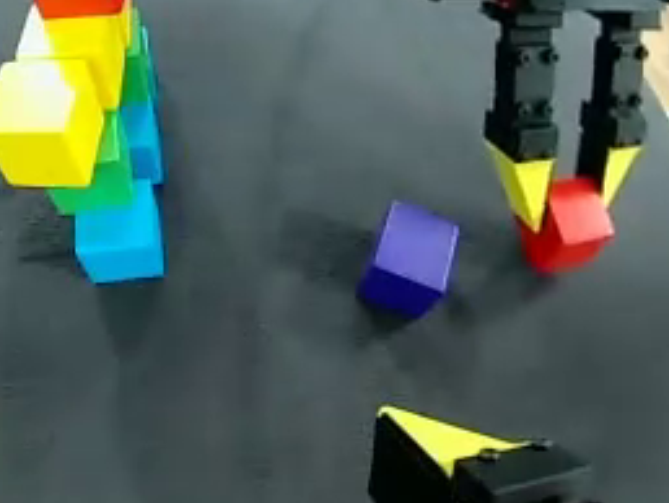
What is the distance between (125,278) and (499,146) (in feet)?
0.521

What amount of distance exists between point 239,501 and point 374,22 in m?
0.263

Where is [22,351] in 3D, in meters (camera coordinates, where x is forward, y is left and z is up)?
(0.192, 0.123, -0.043)

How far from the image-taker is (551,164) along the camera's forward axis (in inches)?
8.10

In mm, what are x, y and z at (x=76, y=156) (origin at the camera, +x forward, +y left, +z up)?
(148, 76, 28)

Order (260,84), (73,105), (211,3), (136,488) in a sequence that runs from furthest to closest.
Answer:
1. (211,3)
2. (260,84)
3. (136,488)
4. (73,105)

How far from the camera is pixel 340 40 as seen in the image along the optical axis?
0.962 ft

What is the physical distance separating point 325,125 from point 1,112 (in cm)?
16.0

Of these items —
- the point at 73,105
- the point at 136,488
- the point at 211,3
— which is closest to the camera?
the point at 73,105

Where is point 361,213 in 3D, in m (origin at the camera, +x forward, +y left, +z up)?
(0.246, -0.012, 0.017)

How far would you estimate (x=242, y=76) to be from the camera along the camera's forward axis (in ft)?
0.888

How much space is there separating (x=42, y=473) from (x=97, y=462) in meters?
0.022

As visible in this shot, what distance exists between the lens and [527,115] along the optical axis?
0.633 ft

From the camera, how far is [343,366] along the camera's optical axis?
0.215 meters

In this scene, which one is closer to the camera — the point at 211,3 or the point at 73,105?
the point at 73,105

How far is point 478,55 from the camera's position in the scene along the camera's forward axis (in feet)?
1.007

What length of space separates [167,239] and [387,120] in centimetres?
12.6

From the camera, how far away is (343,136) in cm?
26.3

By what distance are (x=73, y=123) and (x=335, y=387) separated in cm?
13.7

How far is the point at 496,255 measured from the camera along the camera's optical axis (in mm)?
249

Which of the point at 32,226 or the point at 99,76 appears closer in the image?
the point at 99,76

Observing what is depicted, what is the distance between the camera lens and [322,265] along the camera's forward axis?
0.761 ft

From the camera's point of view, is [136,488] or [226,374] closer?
[136,488]
